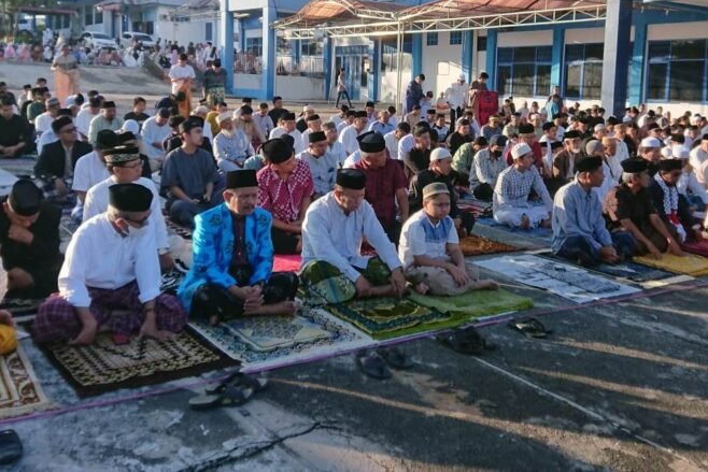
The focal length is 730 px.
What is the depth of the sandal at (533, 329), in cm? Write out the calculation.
Endpoints: (511, 320), (553, 334)
Real size ≈ 29.2 cm
Size in pixels = √((553 − 511)² + (334 − 320)²) = 44 px
Depth = focal length × real size / size in pixels = 730 × 29.2 / 44 = 484.5 cm
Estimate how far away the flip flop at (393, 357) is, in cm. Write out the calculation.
Endpoints: (376, 351), (414, 364)
Real size ≈ 23.0 cm
Size in pixels = √((414 − 376)² + (364 − 351)²) = 40 px
Depth = focal length × real size / size in pixels = 730 × 23.0 / 40 = 419.8 cm
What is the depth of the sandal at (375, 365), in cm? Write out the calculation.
Endpoints: (359, 352), (386, 379)
Real size ≈ 21.6 cm
Size in pixels = √((386 − 359)² + (379 − 352)²) = 38 px
Depth = focal length × real size / size in pixels = 730 × 21.6 / 38 = 414.9 cm
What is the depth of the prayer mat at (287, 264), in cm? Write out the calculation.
Endpoints: (273, 263), (301, 263)
Real size ≈ 24.7 cm
Size in pixels = 301 − 273 = 28 px
Depth = focal length × real size / size in pixels = 730 × 24.7 / 28 = 644.0 cm
